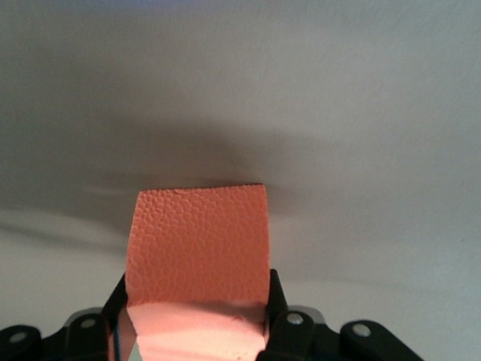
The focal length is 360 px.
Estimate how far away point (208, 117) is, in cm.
14.5
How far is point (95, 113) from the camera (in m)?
0.146
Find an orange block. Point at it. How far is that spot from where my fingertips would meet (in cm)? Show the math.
Where the fingertips would meet: at (201, 286), depth ≈ 16.4 cm
Orange block: at (196, 274), depth ≈ 12.9 cm
Ahead = object depth − fingertip depth = 12.9 − 16.4 = -3.5 cm
Right of the fingertips ≈ 0.1 cm
Down from the fingertips ≈ -1.7 cm
Total distance = √(ahead² + right² + down²) = √((-3.5)² + 0.1² + (-1.7)²) = 3.9 cm
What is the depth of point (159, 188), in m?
0.171
